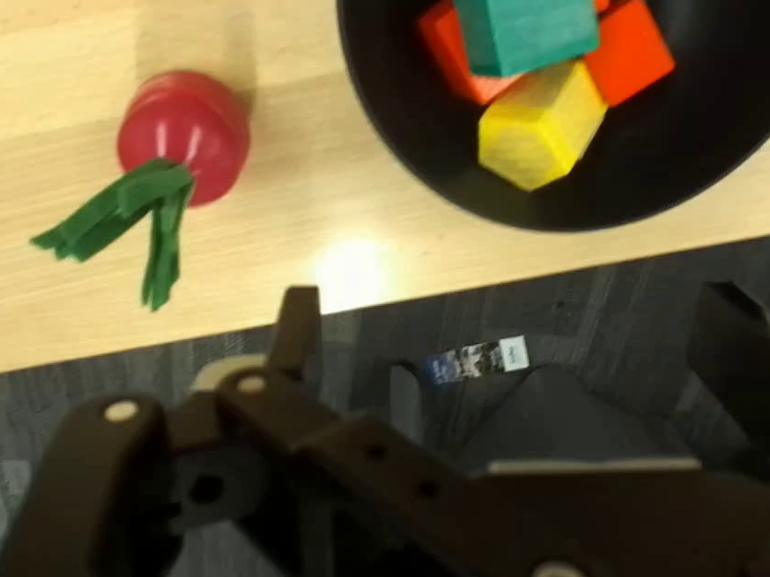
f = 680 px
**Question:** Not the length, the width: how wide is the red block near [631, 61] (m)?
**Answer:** 0.030 m

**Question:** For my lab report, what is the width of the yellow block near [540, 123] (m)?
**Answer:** 0.051 m

